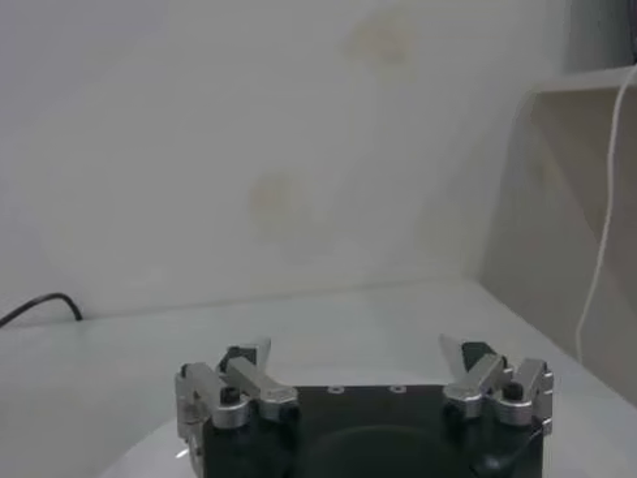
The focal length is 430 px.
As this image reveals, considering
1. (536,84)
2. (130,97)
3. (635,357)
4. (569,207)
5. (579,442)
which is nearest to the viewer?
(579,442)

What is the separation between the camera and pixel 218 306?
0.555m

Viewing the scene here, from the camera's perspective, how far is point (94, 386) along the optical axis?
0.406 m

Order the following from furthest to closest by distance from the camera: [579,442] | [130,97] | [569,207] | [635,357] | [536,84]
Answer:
[635,357] > [569,207] > [536,84] > [130,97] > [579,442]

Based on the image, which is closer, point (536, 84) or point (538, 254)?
point (536, 84)

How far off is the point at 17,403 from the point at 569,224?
678 mm

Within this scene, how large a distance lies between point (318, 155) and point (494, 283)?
0.310 meters

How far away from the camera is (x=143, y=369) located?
0.429 meters

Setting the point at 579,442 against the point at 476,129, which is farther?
the point at 476,129

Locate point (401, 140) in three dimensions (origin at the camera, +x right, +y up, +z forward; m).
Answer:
(0.104, 0.123, 0.536)

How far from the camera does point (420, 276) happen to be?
0.587 metres

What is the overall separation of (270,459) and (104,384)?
13.42 inches

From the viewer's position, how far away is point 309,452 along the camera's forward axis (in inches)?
5.16

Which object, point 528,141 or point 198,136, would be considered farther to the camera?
point 528,141

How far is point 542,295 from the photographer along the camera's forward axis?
61.9 centimetres

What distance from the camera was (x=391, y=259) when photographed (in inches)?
22.63

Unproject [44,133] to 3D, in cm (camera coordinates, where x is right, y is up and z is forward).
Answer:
(-30.0, 11.6, 48.7)

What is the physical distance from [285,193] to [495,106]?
28.8 centimetres

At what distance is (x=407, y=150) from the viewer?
540mm

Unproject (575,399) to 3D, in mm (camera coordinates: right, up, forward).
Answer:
(205, -128, 333)

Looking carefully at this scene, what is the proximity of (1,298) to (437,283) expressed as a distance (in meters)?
0.538

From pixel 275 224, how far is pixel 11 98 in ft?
1.026

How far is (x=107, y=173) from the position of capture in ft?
1.654
